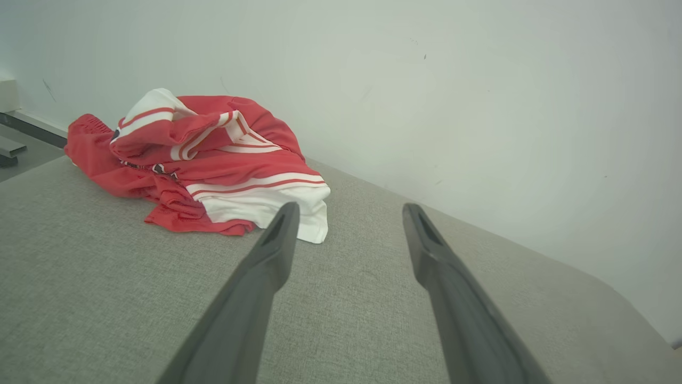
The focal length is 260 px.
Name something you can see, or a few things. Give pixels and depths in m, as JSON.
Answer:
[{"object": "garment", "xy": [201, 154], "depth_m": 0.258}]

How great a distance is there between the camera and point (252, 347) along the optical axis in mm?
63

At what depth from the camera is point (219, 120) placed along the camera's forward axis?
231mm

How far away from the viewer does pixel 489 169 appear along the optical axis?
0.650 meters

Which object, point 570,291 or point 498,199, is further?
point 498,199

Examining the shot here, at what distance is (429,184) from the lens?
0.680 m

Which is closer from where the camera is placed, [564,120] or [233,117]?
[233,117]

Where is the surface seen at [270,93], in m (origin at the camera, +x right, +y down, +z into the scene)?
(-0.161, -0.213, 0.604)

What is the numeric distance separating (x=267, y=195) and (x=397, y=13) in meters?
0.474

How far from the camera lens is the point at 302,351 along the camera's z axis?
0.652 feet

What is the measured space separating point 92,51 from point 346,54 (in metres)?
0.608

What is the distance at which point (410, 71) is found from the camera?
1.840ft

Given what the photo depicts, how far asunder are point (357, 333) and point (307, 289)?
2.27 inches

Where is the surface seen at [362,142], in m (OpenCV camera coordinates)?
(0.056, -0.104, 0.639)

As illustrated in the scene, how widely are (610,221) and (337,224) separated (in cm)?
84.0

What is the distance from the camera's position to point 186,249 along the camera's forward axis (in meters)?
0.230

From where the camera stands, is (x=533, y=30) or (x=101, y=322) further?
(x=533, y=30)

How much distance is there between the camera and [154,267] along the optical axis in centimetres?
21.0
